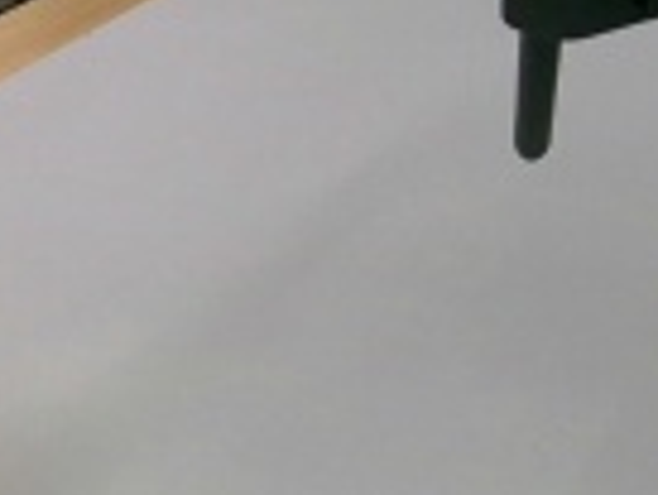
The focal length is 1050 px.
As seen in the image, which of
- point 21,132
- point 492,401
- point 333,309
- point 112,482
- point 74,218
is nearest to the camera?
point 112,482

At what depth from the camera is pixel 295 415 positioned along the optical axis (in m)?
0.312

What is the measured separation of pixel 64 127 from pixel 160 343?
0.493 ft

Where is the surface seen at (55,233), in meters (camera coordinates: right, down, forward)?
(-0.103, -0.005, 0.382)

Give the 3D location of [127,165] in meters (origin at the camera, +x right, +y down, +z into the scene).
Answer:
(-0.083, -0.033, 0.419)

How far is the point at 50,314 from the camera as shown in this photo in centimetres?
34.6

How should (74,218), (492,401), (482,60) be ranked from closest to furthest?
(492,401) → (74,218) → (482,60)

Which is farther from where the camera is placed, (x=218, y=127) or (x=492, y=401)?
(x=218, y=127)

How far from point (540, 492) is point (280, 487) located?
68 millimetres

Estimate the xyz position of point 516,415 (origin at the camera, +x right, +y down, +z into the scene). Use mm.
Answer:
(51, 47, 316)

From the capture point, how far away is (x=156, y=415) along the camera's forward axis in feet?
1.018

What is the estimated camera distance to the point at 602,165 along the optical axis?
42.1 centimetres

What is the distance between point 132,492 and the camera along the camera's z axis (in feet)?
0.941

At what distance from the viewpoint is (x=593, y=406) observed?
31.9 centimetres

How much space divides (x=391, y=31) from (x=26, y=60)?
0.190 m

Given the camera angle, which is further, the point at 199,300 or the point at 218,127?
the point at 218,127

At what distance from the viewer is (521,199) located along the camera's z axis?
403 mm

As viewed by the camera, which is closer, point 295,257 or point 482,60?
point 295,257

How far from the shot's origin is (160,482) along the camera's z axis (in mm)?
290

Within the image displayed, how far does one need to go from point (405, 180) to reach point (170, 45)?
0.161 m

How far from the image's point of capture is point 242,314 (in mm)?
348

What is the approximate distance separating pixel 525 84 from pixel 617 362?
15.3cm

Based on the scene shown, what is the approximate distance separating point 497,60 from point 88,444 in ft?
0.916
